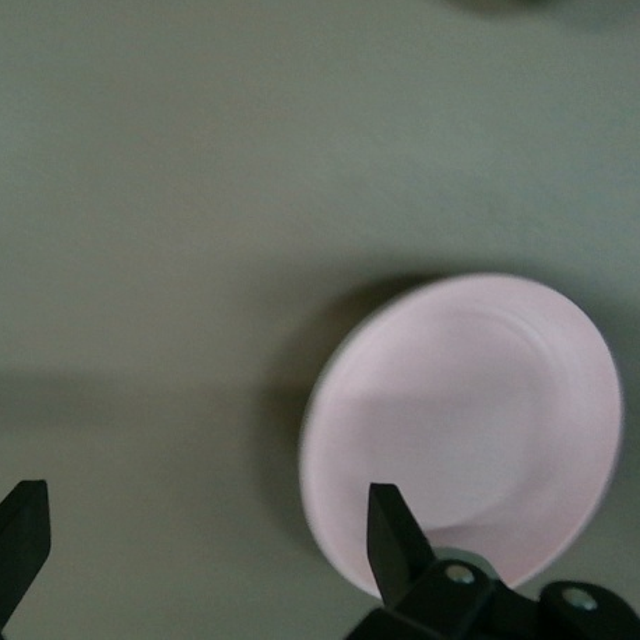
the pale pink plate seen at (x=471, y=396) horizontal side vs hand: right
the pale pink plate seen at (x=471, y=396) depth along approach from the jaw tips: 15 centimeters
